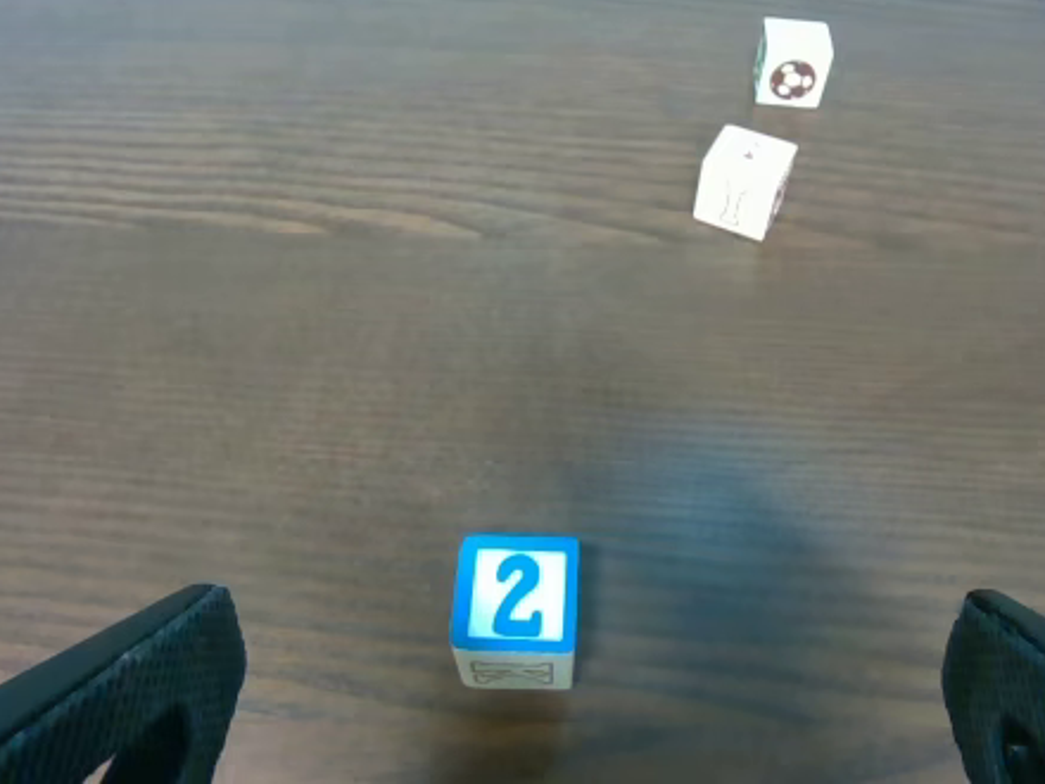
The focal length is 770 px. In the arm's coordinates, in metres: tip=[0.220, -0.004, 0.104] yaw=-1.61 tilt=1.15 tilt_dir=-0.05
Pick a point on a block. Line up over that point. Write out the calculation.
Block: pixel (516, 568)
Spot straight below the gripper: below the image
Error right in the image ~ -0.014 m
Error up in the image ~ 0.046 m
Image right, in the arm's axes = (cos(yaw), sin(yaw)) = (cos(-1.61), sin(-1.61)) = (-0.039, -0.999)
Image up, in the arm's axes = (-sin(yaw), cos(yaw)) = (0.999, -0.039)
Move = error right * image right + error up * image up = -0.014 * (-0.039, -0.999) + 0.046 * (0.999, -0.039) = (0.046, 0.012) m
New position = tip + move = (0.220, -0.004) + (0.046, 0.012) = (0.266, 0.008) m
Length of the move = sqrt(0.046**2 + 0.012**2) = 0.048 m
Lined up to begin with (within 0.02 m)? 0.048 >= 0.02, so no
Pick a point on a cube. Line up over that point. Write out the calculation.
Cube: pixel (749, 162)
Spot straight below the gripper: below the image
Error right in the image ~ 0.064 m
Error up in the image ~ 0.213 m
Image right, in the arm's axes = (cos(yaw), sin(yaw)) = (cos(-1.61), sin(-1.61)) = (-0.039, -0.999)
Image up, in the arm's axes = (-sin(yaw), cos(yaw)) = (0.999, -0.039)
Move = error right * image right + error up * image up = 0.064 * (-0.039, -0.999) + 0.213 * (0.999, -0.039) = (0.210, -0.072) m
New position = tip + move = (0.220, -0.004) + (0.210, -0.072) = (0.430, -0.076) m
Length of the move = sqrt(0.210**2 + (-0.072)**2) = 0.222 m
Lined up to begin with (within 0.02 m)? 0.222 >= 0.02, so no
